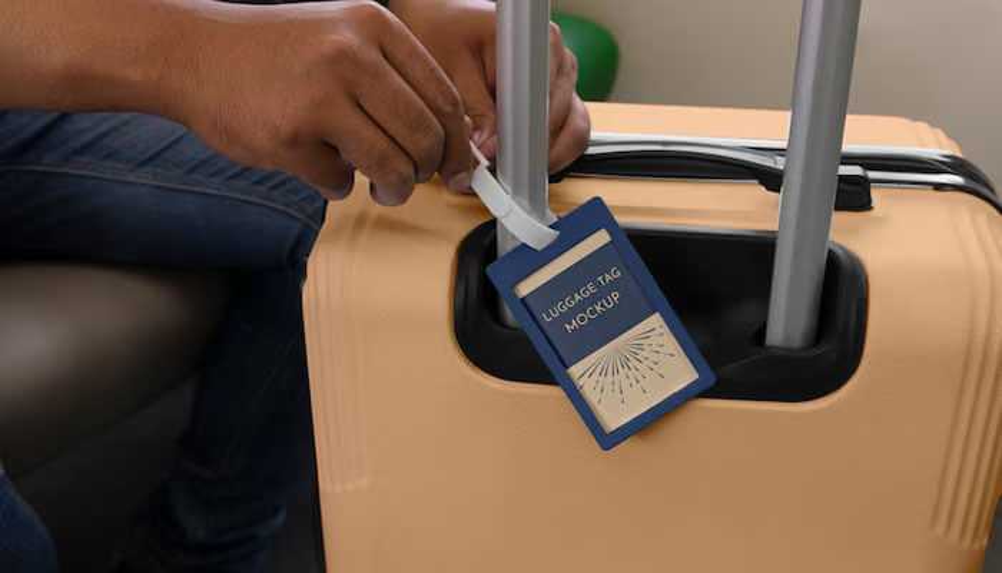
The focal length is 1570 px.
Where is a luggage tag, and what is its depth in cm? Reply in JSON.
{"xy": [593, 315], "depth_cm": 50.7}
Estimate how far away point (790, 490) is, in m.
0.518
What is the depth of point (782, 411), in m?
0.507
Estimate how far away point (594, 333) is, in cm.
50.8
